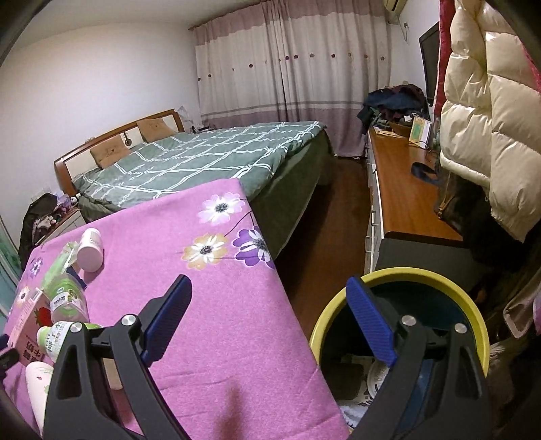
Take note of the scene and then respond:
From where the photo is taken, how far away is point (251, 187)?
0.789 metres

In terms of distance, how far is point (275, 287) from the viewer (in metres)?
0.194

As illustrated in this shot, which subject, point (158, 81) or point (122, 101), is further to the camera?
point (158, 81)

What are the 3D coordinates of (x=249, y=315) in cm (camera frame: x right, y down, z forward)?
(-1.6, 8.2, 16.9)

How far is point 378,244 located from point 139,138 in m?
2.746

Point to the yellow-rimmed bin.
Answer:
(470, 305)

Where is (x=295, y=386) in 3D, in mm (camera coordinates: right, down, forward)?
(20, 118, 113)

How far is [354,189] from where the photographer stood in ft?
6.466

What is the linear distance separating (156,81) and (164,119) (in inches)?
25.34

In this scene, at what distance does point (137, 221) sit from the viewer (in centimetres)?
31.8

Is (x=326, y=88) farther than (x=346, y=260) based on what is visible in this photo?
Yes

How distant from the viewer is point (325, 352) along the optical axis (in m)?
0.200

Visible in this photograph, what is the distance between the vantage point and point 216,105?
2952 millimetres

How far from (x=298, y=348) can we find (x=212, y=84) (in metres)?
3.630

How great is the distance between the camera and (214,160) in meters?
1.229

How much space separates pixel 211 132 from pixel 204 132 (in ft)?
0.536

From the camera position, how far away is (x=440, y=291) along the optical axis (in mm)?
198

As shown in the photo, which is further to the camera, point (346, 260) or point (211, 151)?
point (211, 151)
